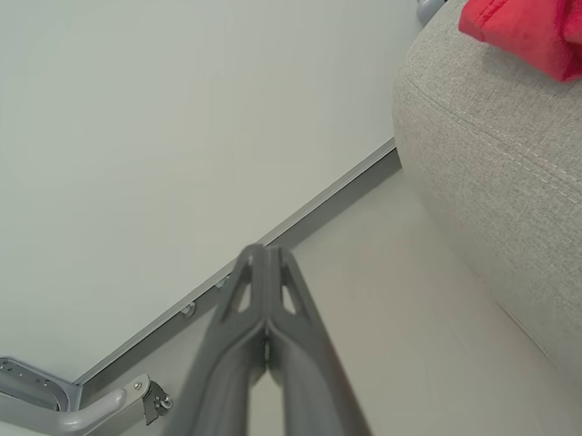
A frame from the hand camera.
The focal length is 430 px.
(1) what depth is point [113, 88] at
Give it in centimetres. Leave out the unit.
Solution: 55.7
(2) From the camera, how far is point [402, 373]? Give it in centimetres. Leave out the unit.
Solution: 55.0
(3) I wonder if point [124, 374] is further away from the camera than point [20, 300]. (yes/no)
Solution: Yes
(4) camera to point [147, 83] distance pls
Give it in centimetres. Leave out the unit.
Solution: 56.4
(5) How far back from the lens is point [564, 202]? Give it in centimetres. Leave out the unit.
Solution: 21.9
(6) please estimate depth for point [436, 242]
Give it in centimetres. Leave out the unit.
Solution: 63.5
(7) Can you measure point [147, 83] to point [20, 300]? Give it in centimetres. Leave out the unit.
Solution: 45.5
